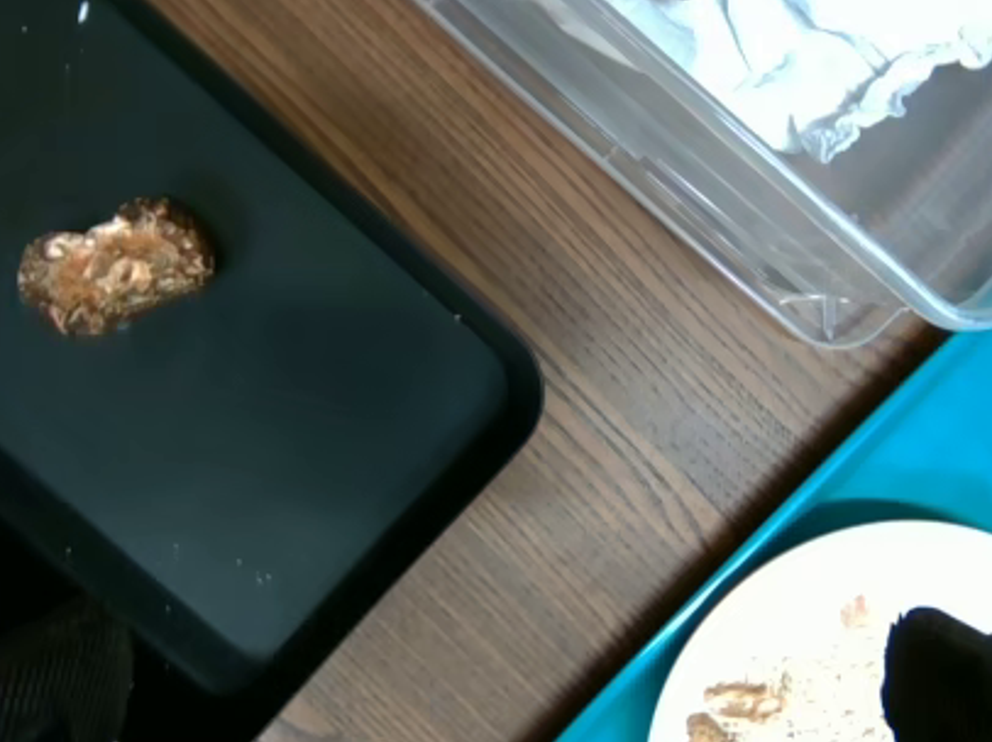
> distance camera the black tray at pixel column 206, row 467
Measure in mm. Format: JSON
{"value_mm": 296}
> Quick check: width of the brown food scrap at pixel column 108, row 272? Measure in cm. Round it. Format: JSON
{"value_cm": 3}
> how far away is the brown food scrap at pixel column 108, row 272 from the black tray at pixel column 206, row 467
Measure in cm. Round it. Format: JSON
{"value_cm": 8}
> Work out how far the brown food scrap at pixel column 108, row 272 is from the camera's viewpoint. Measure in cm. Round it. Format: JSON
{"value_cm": 27}
